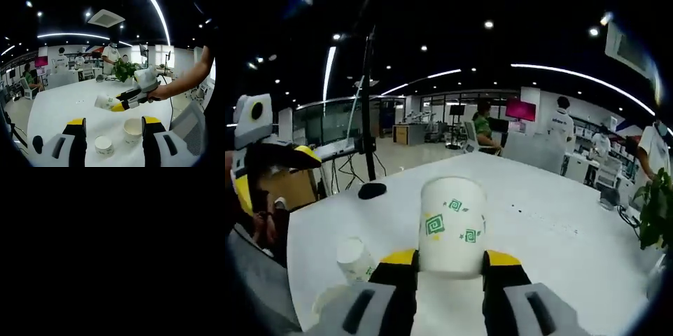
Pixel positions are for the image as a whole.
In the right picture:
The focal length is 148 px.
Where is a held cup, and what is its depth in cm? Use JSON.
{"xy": [451, 223], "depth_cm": 10.0}
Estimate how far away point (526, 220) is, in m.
0.36
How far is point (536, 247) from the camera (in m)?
0.27
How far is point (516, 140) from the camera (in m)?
0.96
